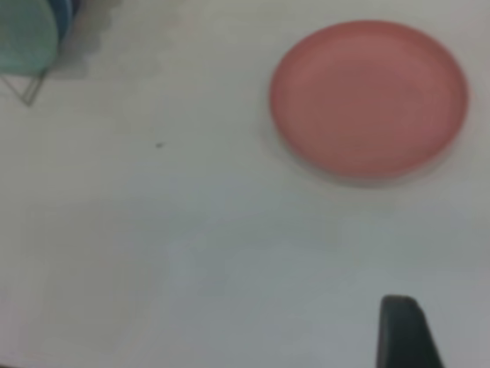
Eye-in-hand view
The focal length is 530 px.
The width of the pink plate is 0.20 meters.
